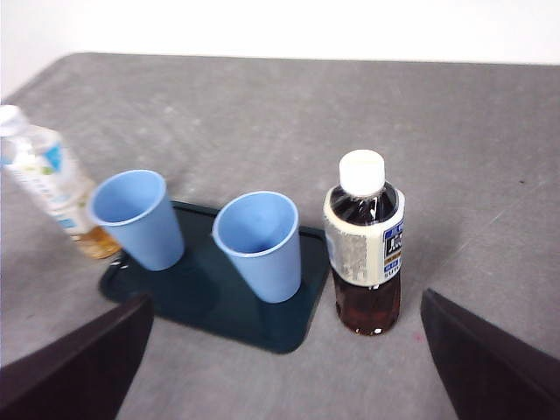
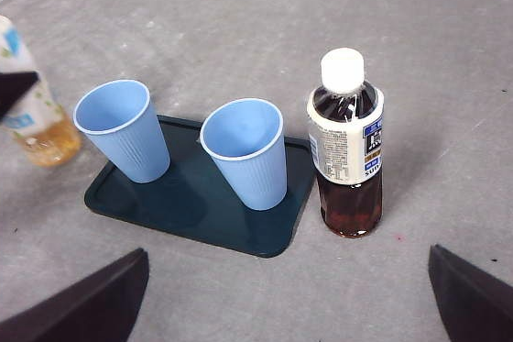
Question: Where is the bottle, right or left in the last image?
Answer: right

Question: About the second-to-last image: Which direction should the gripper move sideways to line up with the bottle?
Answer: right

